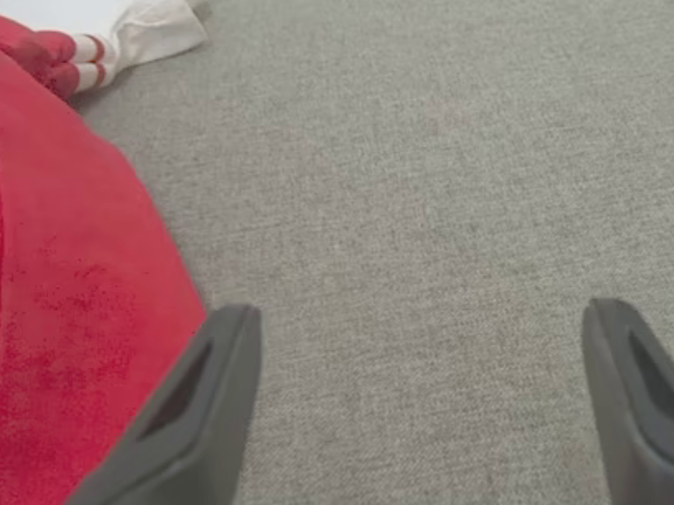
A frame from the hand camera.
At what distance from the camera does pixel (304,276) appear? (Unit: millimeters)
It's 217 millimeters away.
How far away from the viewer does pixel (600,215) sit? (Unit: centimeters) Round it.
Somewhere near 21 centimeters.
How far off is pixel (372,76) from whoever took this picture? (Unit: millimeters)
Somewhere near 294 millimeters.
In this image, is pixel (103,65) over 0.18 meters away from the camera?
Yes
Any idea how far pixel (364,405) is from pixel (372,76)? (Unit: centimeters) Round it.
Just about 15 centimeters.
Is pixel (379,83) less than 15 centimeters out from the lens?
No
